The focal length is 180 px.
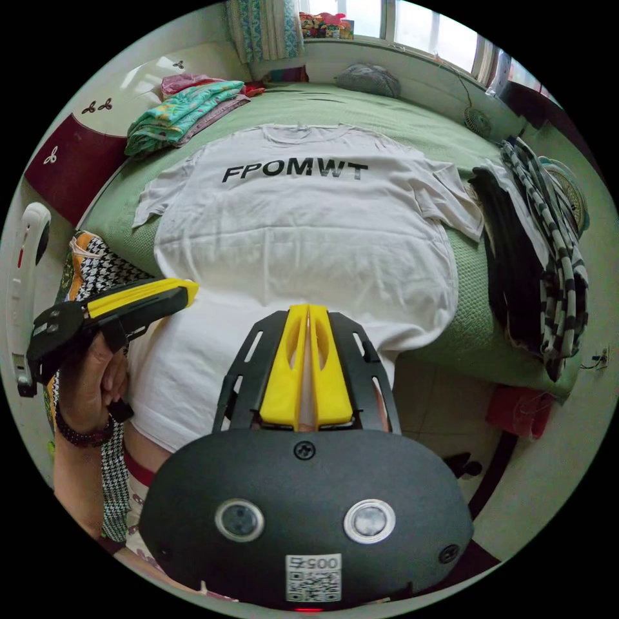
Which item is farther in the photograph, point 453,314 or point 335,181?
point 335,181

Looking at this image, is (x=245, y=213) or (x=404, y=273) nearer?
(x=404, y=273)

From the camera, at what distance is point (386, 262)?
197mm

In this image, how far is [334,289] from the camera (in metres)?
0.208

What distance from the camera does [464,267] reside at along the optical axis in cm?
18.6

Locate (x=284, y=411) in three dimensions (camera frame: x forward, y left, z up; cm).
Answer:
(6.0, 0.9, -3.7)

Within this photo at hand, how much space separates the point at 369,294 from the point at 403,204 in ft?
0.529

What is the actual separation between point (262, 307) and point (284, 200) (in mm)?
155

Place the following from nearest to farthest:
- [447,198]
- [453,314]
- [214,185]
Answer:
[453,314]
[447,198]
[214,185]

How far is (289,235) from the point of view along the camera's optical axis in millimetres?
215

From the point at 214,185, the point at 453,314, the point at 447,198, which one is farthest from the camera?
the point at 214,185

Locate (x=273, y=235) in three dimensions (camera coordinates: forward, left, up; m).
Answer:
(0.219, 0.045, 0.100)

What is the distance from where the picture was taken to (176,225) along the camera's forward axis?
9.53 inches

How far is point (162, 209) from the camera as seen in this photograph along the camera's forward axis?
0.816 feet

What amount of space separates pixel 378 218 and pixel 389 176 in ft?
0.354

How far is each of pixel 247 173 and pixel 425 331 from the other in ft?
1.202

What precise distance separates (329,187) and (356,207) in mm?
59

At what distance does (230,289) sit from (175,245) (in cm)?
14.0

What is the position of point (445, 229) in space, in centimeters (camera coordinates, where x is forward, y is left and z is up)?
(20.6, -20.5, 12.3)

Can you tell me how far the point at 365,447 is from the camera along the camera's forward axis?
0.144 ft

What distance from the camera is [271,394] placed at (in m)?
0.066

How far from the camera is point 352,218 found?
214 millimetres
